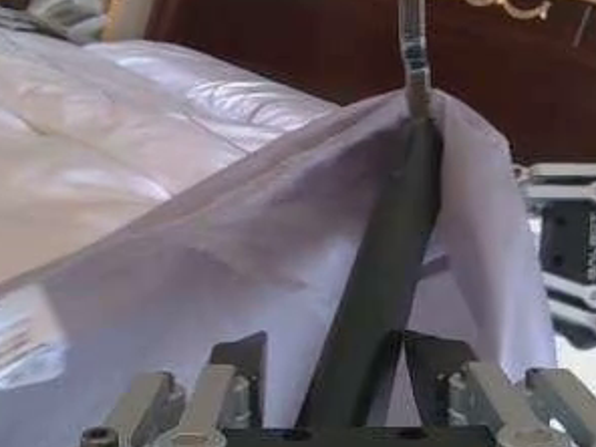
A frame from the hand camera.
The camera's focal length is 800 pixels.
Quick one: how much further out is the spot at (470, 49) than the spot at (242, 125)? 0.63 metres
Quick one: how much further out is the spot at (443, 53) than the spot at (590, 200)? 1.56 metres
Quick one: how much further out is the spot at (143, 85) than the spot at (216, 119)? 0.26 metres
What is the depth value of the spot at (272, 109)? 1.77 metres
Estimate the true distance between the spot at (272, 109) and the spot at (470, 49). 0.52 metres
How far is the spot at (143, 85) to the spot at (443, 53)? 0.80 metres
